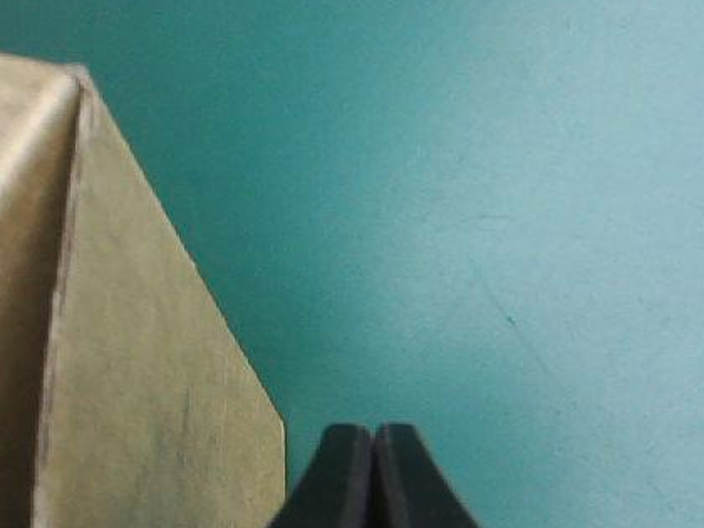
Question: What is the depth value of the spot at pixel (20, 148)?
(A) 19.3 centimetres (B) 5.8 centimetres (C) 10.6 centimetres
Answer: (C) 10.6 centimetres

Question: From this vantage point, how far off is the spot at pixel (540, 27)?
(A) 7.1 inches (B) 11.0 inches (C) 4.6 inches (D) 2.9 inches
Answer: (B) 11.0 inches

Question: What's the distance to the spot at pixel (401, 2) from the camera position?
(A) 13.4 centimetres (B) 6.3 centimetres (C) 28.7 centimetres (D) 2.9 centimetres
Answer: (C) 28.7 centimetres

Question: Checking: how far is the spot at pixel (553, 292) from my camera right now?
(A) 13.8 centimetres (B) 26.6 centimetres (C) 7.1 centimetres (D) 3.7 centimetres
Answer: (B) 26.6 centimetres

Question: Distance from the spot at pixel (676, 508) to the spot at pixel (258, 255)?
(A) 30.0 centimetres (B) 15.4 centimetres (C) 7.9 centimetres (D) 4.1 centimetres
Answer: (B) 15.4 centimetres

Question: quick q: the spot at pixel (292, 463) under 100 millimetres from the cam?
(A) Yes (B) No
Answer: (B) No

